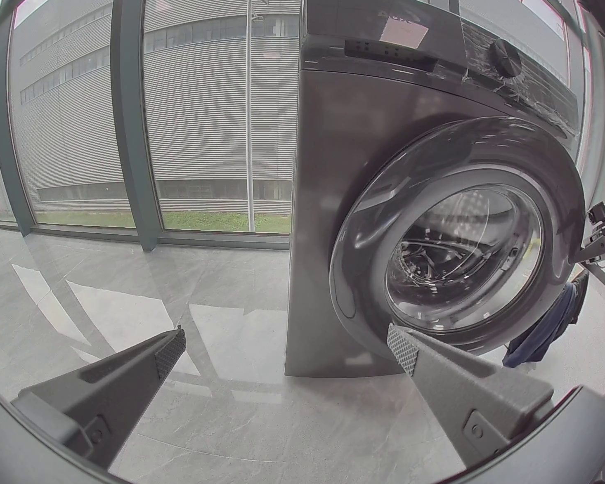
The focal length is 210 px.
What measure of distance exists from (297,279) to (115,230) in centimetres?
135.1

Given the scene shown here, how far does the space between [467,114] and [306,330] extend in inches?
18.18

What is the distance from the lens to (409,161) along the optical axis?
0.225 meters

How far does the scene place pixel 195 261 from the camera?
3.231 ft

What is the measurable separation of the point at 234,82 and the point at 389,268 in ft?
3.074

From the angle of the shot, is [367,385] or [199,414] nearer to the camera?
[199,414]

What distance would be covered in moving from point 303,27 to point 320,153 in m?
0.155

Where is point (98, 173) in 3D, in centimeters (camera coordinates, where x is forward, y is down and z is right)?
(86.9, -37.1, -116.3)

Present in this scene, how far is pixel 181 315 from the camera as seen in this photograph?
706mm

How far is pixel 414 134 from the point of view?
23.9 cm

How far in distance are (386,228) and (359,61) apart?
0.686 feet

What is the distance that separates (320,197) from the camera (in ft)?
0.933

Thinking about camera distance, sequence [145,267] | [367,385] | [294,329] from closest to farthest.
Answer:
[294,329]
[367,385]
[145,267]

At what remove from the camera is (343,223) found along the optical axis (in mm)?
272

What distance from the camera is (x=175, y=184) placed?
0.975m

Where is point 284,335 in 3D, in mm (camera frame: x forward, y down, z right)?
(694, 315, -57)

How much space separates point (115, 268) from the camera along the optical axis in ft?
2.768

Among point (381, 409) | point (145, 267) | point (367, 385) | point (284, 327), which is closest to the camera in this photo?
point (381, 409)

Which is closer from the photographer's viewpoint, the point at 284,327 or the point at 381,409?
the point at 381,409

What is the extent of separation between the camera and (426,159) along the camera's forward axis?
0.741ft

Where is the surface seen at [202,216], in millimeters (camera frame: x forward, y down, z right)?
(1082, -132, -540)

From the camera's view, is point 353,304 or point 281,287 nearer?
point 353,304

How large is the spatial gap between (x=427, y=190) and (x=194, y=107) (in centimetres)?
99.6
